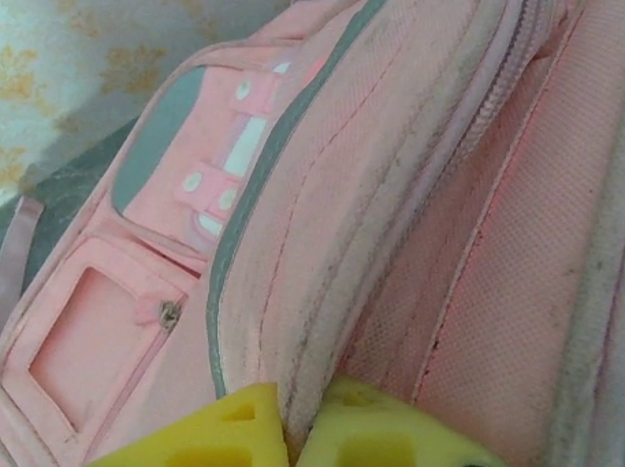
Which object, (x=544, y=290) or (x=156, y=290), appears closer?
(x=544, y=290)

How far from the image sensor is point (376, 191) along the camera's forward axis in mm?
90

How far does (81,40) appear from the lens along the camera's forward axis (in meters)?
0.383

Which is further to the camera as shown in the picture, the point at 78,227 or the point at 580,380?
the point at 78,227

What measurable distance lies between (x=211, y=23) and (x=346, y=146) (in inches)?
14.22

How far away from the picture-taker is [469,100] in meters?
0.093

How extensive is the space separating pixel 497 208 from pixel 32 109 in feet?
1.356

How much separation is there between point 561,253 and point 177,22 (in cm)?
38.8

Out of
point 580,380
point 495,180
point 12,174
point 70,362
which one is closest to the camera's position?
point 580,380

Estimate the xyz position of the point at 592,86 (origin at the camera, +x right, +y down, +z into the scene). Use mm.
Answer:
(49, -26, 95)

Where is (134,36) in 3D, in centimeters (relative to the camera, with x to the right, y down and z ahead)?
(-13.6, -15.2, 40.0)

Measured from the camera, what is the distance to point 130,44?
40.4 cm

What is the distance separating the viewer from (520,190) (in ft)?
0.316

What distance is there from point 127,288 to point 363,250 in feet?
0.923

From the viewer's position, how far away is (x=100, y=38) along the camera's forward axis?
0.389 m

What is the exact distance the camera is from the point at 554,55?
10.3cm

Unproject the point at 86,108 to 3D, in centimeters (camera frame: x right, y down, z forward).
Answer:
(-18.6, -10.3, 43.2)

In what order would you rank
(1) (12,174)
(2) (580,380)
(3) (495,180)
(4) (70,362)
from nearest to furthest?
(2) (580,380) → (3) (495,180) → (4) (70,362) → (1) (12,174)

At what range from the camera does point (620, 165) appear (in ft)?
0.276

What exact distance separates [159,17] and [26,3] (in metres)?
0.092

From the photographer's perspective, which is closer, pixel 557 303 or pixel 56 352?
pixel 557 303

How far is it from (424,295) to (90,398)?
0.922ft

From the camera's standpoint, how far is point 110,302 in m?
0.339
